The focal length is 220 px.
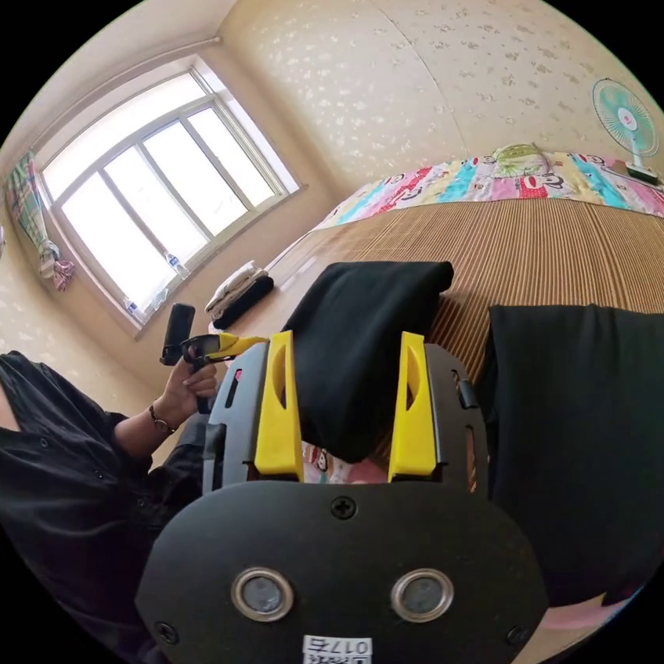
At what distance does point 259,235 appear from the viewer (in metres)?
1.997

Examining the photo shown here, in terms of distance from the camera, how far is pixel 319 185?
218.5cm

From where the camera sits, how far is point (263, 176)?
6.728ft

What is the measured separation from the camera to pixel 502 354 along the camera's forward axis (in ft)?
0.766

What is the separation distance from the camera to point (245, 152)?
185.9 centimetres

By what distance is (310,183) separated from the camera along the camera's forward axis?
7.014ft

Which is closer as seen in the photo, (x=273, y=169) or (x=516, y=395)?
(x=516, y=395)

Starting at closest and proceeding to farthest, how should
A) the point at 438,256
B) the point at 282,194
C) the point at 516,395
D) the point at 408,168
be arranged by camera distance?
1. the point at 516,395
2. the point at 438,256
3. the point at 408,168
4. the point at 282,194

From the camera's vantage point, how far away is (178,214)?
65.70 inches

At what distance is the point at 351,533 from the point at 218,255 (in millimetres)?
2223

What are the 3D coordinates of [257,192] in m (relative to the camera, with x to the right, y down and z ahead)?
(-0.832, -1.540, 2.074)

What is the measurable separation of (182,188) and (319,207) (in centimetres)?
148.4

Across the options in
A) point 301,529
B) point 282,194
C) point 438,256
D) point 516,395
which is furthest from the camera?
point 282,194

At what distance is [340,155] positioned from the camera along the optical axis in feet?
5.961

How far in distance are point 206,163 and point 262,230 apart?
3.388 ft

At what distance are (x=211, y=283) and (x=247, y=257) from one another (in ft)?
1.394

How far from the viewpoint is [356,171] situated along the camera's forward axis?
1889 mm

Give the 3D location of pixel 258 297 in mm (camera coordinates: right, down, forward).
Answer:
(-393, -186, 1122)

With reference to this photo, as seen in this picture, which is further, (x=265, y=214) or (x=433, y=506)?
(x=265, y=214)

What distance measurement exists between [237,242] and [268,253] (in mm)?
329

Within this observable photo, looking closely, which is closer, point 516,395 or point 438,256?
point 516,395

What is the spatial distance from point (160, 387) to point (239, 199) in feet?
6.722

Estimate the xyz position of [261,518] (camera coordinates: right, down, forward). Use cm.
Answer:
(-1.8, 4.5, 4.0)
